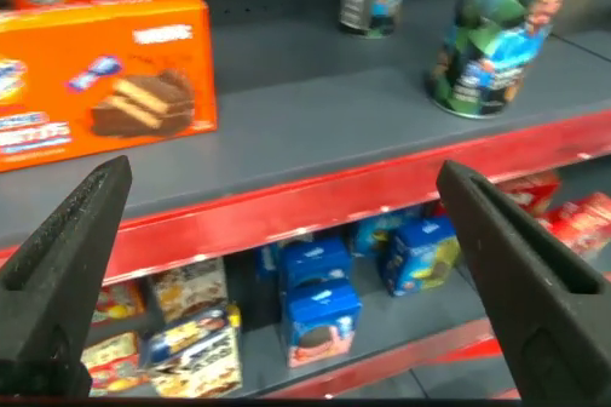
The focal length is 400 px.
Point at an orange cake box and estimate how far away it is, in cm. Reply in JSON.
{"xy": [65, 81], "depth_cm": 26.1}
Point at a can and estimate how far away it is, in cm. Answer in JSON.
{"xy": [507, 11], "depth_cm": 28.3}
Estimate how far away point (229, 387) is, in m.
0.557
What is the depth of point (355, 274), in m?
0.709
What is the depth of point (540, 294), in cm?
7.7
